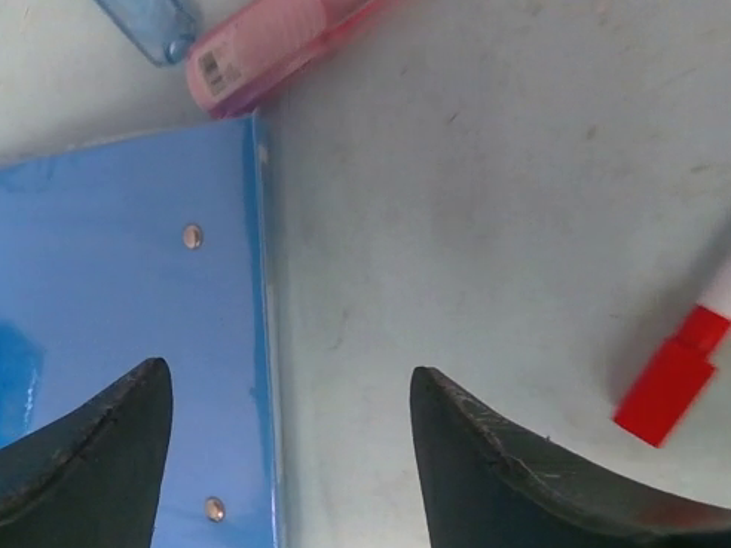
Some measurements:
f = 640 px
Suppose you skip the red marker cap at x=679, y=372 except when it is farther from the camera than the blue folder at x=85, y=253. Do you skip the red marker cap at x=679, y=372? Format: JSON
Answer:
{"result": "yes"}
If the image were flipped so that left becomes right, which side of the red marker cap at x=679, y=372 would the blue folder be on, left or right? Format: JSON
Answer:
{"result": "right"}
Always grabbing the rightmost remaining item in view, which of the red marker cap at x=679, y=372 or the blue folder gets picked second? Format: JSON
Answer:
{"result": "the blue folder"}
Switching sharp focus from the red marker cap at x=679, y=372 to the blue folder, should the focus distance move farther or nearer? Format: JSON
Answer:
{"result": "farther"}
